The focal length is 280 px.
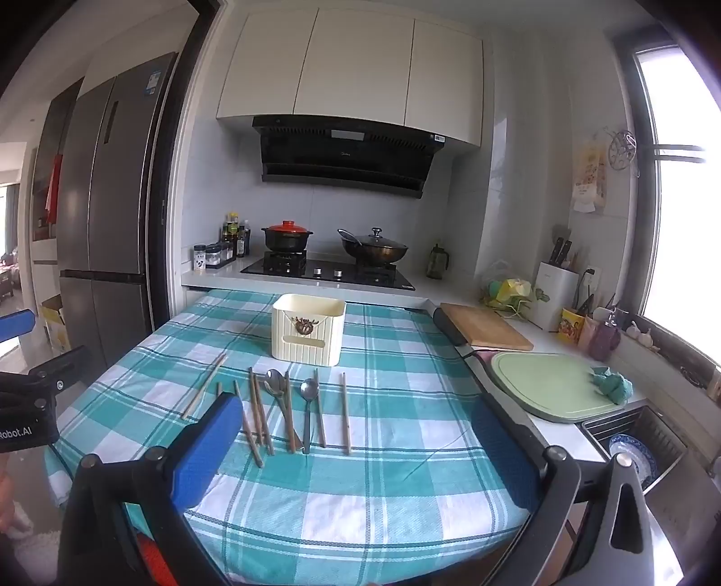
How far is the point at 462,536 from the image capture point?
25.1 centimetres

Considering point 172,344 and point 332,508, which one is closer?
point 332,508

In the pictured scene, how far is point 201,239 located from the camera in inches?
45.02

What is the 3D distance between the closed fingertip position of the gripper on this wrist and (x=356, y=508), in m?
0.28

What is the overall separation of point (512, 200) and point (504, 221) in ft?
0.37

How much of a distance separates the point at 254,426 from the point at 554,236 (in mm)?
1251

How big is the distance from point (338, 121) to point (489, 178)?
0.72m

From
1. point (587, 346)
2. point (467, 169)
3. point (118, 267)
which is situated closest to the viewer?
point (587, 346)

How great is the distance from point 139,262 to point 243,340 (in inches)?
28.89

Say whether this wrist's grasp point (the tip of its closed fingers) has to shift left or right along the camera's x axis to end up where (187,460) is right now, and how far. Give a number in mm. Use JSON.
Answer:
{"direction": "left", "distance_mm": 53}

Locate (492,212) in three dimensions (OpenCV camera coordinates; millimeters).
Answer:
(606, -440, 1062)

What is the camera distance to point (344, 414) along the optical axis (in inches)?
19.10

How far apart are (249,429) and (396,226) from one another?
4.622 ft

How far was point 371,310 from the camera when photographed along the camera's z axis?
1045mm

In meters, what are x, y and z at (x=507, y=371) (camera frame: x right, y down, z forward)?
(0.336, 0.133, 0.537)

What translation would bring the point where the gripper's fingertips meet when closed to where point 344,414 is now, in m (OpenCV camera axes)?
(-0.021, 0.152, 0.358)

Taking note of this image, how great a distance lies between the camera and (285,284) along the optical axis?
1046 mm

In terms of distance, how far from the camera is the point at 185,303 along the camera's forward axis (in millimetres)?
1053

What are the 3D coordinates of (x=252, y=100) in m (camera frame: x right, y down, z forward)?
(-0.479, -0.981, 0.945)

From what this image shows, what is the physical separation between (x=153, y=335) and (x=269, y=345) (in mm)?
344

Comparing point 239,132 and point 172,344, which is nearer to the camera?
point 172,344

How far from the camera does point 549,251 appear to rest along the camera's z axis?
3.101 ft

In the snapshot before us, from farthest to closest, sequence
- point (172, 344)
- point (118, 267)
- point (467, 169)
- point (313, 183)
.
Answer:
point (313, 183) > point (467, 169) > point (118, 267) > point (172, 344)

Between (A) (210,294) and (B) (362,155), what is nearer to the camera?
(A) (210,294)

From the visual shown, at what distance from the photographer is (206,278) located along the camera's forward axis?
102.5 centimetres

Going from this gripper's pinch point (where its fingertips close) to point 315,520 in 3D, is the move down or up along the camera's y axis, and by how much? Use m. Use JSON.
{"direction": "down", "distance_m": 0.222}

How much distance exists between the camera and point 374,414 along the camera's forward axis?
0.49m
